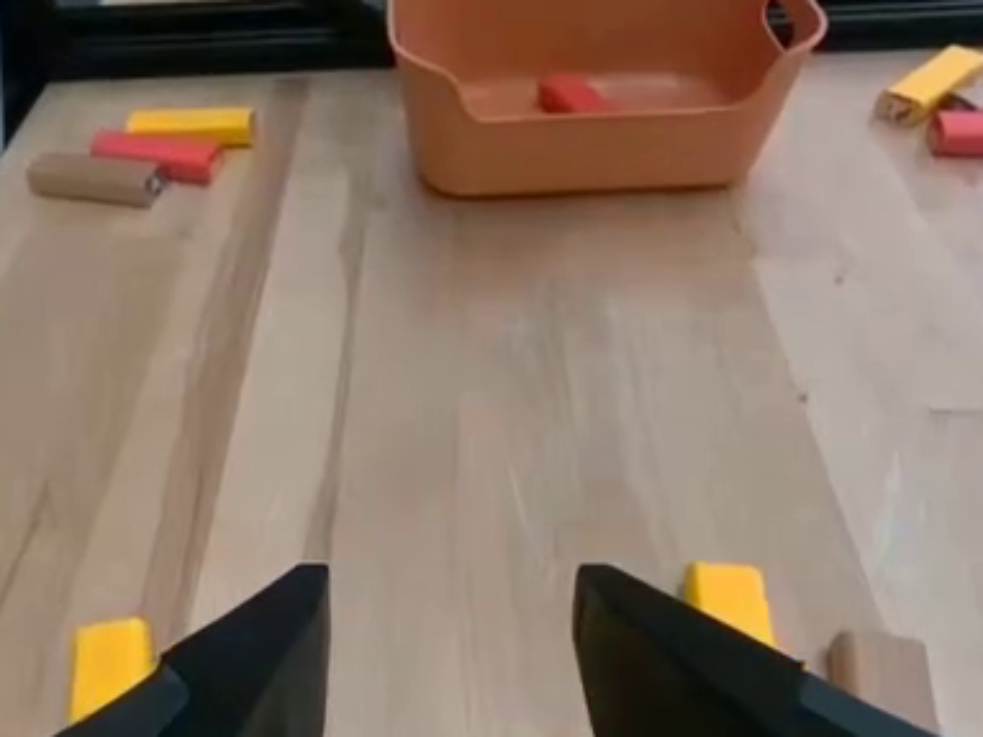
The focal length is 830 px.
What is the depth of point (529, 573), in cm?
29.3
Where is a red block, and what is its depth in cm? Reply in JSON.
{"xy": [186, 155], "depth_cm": 46.6}
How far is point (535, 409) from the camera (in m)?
0.34
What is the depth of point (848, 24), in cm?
51.0
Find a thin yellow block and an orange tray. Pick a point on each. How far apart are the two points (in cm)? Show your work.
Thin yellow block: pixel (722, 584), depth ≈ 27.0 cm
Orange tray: pixel (676, 50), depth ≈ 48.2 cm
Difference across the image ≈ 28.5 cm
Depth difference = 48.2 - 27.0 = 21.2 cm
Total distance = √(difference across the image² + depth difference²) = √(28.5² + 21.2²) = 35.5 cm
